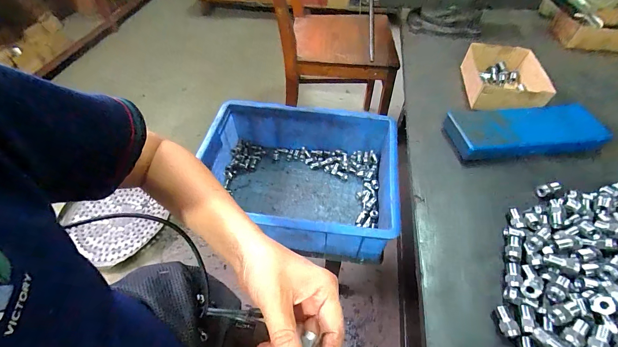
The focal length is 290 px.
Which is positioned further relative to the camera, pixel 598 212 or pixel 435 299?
pixel 598 212

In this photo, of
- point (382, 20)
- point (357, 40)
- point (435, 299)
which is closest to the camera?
point (435, 299)

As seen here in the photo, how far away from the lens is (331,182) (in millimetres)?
703

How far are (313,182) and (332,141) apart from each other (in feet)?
0.37

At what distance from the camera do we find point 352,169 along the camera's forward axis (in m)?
0.71

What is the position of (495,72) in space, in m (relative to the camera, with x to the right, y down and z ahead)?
(0.382, -0.206, 0.589)

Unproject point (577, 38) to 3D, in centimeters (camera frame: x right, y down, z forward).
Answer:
(63.5, -32.1, 68.2)

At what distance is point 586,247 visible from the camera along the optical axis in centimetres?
33.8

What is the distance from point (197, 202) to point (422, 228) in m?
0.29

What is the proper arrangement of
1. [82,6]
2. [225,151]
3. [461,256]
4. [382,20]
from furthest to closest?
[82,6]
[382,20]
[225,151]
[461,256]

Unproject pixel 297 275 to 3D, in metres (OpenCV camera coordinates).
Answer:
(-0.010, 0.084, 0.235)

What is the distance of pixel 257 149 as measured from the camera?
760 millimetres

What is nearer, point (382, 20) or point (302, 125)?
point (302, 125)

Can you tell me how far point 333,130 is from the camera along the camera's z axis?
68.4cm

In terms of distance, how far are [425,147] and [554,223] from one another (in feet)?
0.64

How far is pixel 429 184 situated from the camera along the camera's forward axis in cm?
43.2

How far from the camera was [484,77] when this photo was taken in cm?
58.7

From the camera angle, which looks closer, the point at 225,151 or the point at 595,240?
the point at 595,240

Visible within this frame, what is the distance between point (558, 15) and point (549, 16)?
22mm

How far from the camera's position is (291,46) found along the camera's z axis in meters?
0.90

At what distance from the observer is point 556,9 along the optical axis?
0.69 m

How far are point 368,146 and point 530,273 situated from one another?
421mm

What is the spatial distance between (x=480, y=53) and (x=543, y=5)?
26.2 cm
